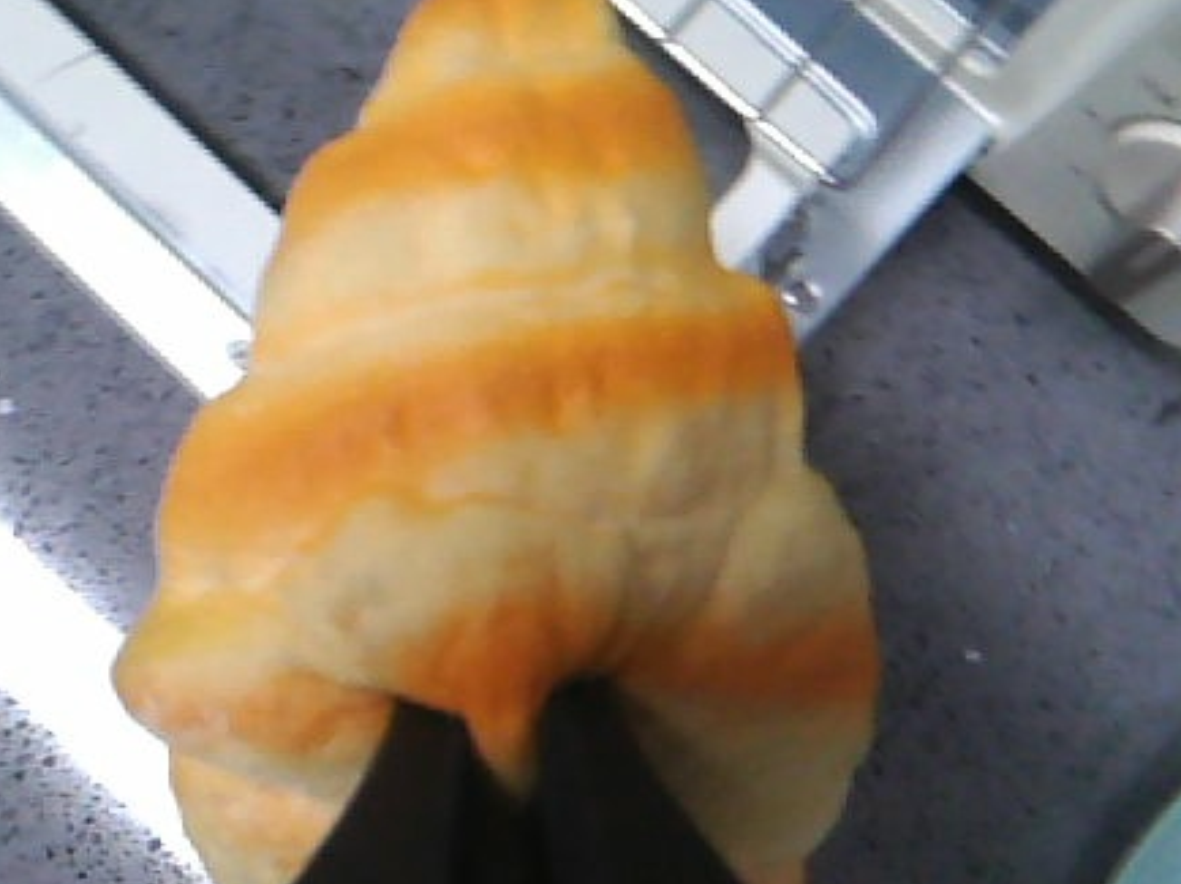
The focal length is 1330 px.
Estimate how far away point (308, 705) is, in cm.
11.0
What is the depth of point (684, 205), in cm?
12.7
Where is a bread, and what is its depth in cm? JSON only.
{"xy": [499, 463], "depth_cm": 11.1}
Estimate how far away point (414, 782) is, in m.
0.094
